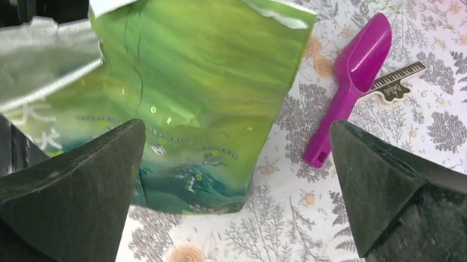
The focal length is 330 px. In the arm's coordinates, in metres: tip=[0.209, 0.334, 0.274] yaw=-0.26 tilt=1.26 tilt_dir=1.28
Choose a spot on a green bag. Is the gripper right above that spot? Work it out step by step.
Green bag: pixel (203, 42)
Where the gripper would land: (224, 158)
Gap right in the picture ≈ -0.016 m
Gap up in the picture ≈ 0.030 m
Picture right, in the arm's axes = (cos(yaw), sin(yaw)) = (cos(-0.26), sin(-0.26)) = (0.966, -0.257)
Picture up, in the arm's axes = (-sin(yaw), cos(yaw)) = (0.257, 0.966)
Move = gap right · picture right + gap up · picture up = -0.016 · (0.966, -0.257) + 0.030 · (0.257, 0.966) = (-0.008, 0.033) m
Goal = tip + move = (0.209, 0.334) + (-0.008, 0.033) = (0.201, 0.367) m
Distance to move = √((-0.008)² + 0.033²) = 0.034 m
Lined up (within 0.02 m)? 0.034 ≥ 0.02, so no
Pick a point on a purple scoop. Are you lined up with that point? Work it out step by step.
Purple scoop: pixel (361, 59)
Where the gripper would land: (224, 158)
Gap right in the picture ≈ 0.195 m
Gap up in the picture ≈ 0.163 m
Picture right, in the arm's axes = (cos(yaw), sin(yaw)) = (cos(-0.26), sin(-0.26)) = (0.966, -0.257)
Picture up, in the arm's axes = (-sin(yaw), cos(yaw)) = (0.257, 0.966)
Move = gap right · picture right + gap up · picture up = 0.195 · (0.966, -0.257) + 0.163 · (0.257, 0.966) = (0.230, 0.107) m
Goal = tip + move = (0.209, 0.334) + (0.230, 0.107) = (0.439, 0.441) m
Distance to move = √(0.230² + 0.107²) = 0.254 m
Lined up (within 0.02 m)? 0.254 ≥ 0.02, so no
